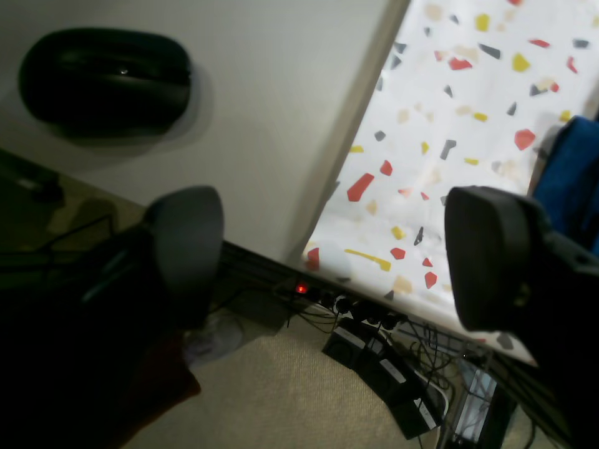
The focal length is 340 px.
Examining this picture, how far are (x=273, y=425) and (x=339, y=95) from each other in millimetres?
1026

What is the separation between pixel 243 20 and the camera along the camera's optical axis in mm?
241

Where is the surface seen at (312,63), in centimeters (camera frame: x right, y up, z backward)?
(1.0, 10.9, -23.1)

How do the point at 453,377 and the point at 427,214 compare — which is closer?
the point at 427,214

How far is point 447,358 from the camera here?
0.921m

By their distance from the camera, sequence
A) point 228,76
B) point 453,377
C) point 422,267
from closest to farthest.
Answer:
point 422,267
point 228,76
point 453,377

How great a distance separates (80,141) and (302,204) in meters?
0.160

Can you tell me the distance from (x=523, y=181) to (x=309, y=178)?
139 millimetres

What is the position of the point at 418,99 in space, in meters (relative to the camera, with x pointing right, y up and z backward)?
(0.077, 0.081, -0.211)

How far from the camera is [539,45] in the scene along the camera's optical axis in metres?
0.205

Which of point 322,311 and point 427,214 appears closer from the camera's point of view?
point 427,214

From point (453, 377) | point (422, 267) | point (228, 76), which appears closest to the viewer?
point (422, 267)

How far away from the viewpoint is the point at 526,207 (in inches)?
2.80

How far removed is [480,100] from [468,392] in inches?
37.21

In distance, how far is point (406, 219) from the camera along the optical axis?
0.211m

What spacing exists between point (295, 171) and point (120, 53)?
0.128 meters

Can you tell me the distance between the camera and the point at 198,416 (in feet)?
3.420

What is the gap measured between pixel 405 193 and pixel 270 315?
87.1 centimetres

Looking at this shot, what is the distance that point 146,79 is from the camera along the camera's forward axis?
225 mm

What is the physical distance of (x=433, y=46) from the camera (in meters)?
0.211

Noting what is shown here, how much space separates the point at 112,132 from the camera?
25.0cm

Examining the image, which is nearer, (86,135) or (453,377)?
(86,135)

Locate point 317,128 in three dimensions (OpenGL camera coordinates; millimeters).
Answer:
(13, 65, -228)
